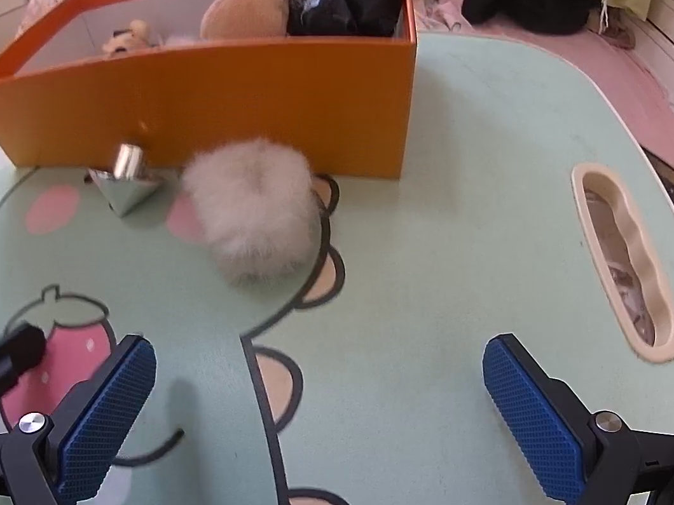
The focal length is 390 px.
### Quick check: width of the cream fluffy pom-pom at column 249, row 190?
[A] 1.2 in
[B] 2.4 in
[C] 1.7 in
[C] 1.7 in

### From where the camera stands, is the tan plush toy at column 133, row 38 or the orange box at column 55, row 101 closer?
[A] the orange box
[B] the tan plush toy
[A] the orange box

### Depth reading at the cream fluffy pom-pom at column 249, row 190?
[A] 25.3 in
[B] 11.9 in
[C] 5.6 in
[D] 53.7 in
[C] 5.6 in

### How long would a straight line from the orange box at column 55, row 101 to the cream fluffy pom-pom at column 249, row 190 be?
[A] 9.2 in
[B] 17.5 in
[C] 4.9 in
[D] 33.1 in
[C] 4.9 in

